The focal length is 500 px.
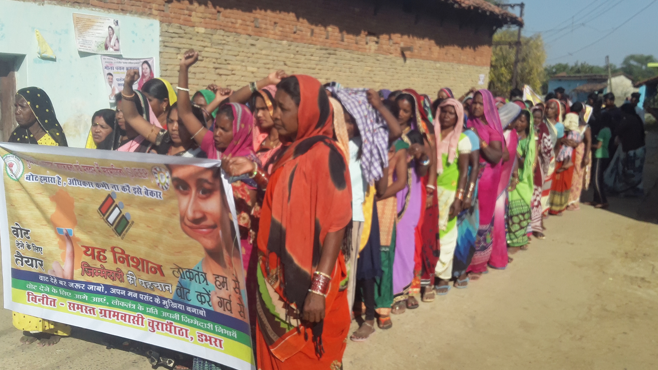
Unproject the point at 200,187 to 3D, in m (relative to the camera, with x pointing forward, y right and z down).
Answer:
(2.71, -0.69, 0.02)

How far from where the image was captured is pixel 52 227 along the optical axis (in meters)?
3.25

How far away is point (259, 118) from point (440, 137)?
2.16m

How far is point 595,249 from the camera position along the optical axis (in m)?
6.49

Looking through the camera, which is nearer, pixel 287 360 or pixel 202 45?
pixel 287 360

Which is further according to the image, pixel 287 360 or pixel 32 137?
pixel 32 137

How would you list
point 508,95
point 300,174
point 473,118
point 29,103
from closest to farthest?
point 300,174 → point 29,103 → point 473,118 → point 508,95

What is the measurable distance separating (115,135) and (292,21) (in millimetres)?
6905

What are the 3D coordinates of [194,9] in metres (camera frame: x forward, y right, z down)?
(8.43, -2.25, -2.93)

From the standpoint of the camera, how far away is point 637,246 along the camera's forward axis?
669 cm

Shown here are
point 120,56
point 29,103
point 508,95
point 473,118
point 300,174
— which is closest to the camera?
point 300,174

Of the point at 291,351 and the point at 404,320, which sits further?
the point at 404,320

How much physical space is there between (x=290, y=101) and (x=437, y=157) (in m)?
2.47

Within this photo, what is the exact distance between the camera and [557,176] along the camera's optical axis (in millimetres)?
8081

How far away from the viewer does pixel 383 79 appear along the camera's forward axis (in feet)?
44.2

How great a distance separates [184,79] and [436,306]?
290 cm

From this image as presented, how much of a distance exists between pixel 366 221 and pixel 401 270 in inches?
31.4

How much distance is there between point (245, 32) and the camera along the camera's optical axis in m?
9.38

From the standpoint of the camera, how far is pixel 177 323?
3.00 m

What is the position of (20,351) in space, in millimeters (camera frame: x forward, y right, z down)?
(3475, -2127, 1146)

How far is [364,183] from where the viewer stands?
3.58 m

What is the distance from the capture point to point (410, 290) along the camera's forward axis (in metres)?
4.50

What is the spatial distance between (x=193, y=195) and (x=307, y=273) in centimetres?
84
